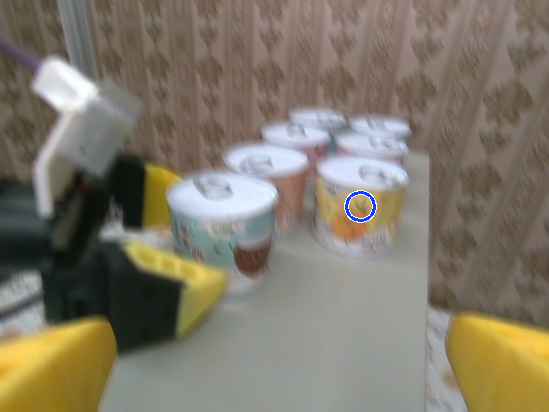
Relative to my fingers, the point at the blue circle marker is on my right.
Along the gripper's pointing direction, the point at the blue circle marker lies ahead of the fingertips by 16 cm.
